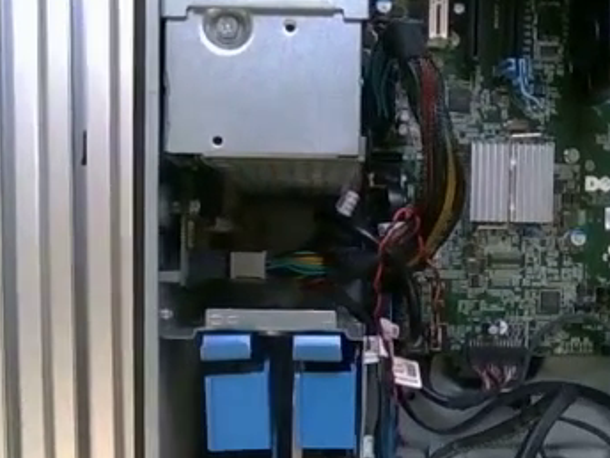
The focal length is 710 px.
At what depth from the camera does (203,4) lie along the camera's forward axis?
23.0 centimetres

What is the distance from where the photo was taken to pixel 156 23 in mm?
230

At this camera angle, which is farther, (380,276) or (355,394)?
(380,276)

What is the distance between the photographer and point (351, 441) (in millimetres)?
234

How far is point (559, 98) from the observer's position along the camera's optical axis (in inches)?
14.76

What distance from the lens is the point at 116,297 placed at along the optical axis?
386 millimetres

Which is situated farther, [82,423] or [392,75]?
[82,423]

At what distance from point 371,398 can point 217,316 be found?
9.5cm

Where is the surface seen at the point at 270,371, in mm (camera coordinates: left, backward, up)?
(12, -239, -49)

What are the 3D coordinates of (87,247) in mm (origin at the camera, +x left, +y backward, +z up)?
(117, -387, -11)

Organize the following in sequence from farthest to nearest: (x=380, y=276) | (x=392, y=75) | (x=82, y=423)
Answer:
(x=82, y=423), (x=392, y=75), (x=380, y=276)

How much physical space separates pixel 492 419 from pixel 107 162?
9.91 inches

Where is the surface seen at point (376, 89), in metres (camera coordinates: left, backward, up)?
(-0.035, -0.348, 0.067)

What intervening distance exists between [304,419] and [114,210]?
0.200 meters

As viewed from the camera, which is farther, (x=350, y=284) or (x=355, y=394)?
(x=350, y=284)

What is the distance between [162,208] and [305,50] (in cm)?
7.0

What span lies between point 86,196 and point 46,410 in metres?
0.119

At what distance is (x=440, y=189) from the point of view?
308 mm

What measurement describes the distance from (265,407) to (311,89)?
0.106 metres

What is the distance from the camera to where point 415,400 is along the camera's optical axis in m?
0.379

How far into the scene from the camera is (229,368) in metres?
0.236

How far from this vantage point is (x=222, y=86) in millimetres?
231

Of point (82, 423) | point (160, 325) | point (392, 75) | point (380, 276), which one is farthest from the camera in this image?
point (82, 423)
